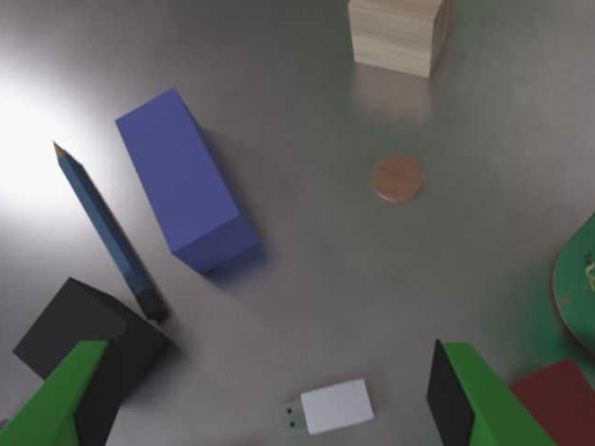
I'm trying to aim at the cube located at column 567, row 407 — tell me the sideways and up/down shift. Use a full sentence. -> In the wrist camera view, aligning the jaws with the cube located at column 567, row 407 takes a move of 0.096 metres to the right and 0.048 metres down.
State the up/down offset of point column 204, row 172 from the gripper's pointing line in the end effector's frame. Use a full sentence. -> Viewed through the wrist-mounted camera, point column 204, row 172 is displaced vertically from the gripper's boresight by 0.004 metres up.
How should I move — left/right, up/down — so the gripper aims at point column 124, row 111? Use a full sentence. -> The in-plane displacement between the gripper axis and point column 124, row 111 amounts to 0.089 metres to the left and 0.015 metres up.
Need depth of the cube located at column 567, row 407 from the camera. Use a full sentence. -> The cube located at column 567, row 407 is at a depth of 0.168 metres.
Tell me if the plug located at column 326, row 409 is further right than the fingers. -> yes
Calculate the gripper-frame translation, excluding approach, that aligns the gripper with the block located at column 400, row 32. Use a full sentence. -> The end effector points straight at the block located at column 400, row 32 after shifting 0.058 metres to the right and 0.060 metres up.
